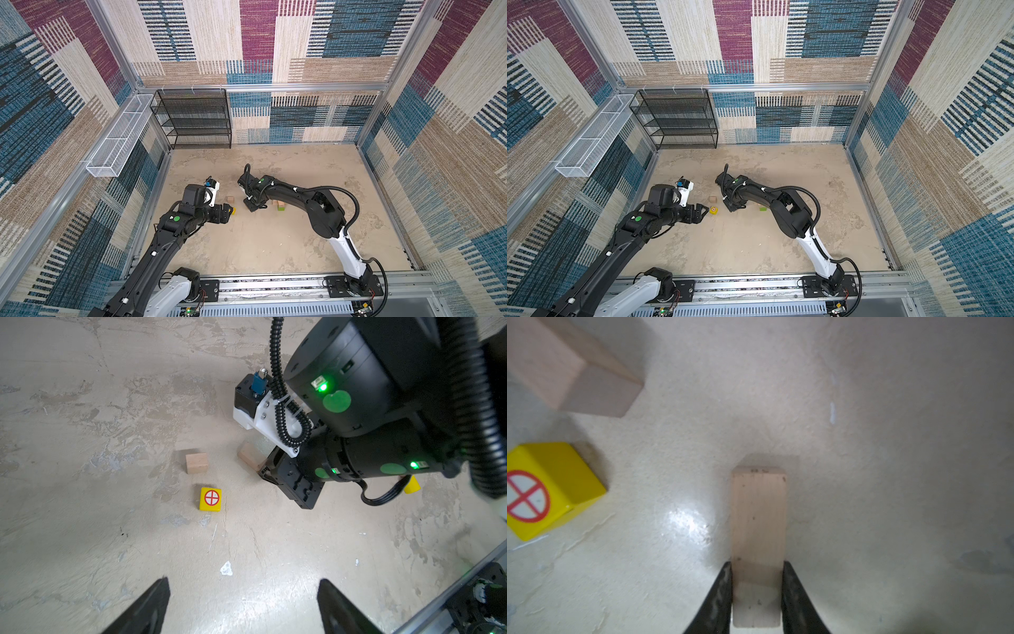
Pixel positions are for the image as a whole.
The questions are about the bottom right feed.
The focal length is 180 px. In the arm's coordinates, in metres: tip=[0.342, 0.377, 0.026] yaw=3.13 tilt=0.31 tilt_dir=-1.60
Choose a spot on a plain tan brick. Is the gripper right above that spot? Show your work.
Plain tan brick: pixel (758, 515)
Spot straight below the gripper: (755, 575)
Gap right in the picture ~ 0.002 m
Gap up in the picture ~ 0.035 m
Picture right, in the arm's axes = (cos(yaw), sin(yaw)) = (cos(3.13), sin(3.13)) = (-1.000, 0.012)
Picture up, in the arm's axes = (-sin(yaw), cos(yaw)) = (-0.012, -1.000)
Move = gap right * picture right + gap up * picture up = 0.002 * (-1.000, 0.012) + 0.035 * (-0.012, -1.000) = (-0.002, -0.035) m
Goal = tip + move = (0.342, 0.377) + (-0.002, -0.035) = (0.340, 0.342) m
Distance to move = sqrt((-0.002)**2 + (-0.035)**2) = 0.035 m
Lined up (within 0.02 m)? 0.035 >= 0.02, so no
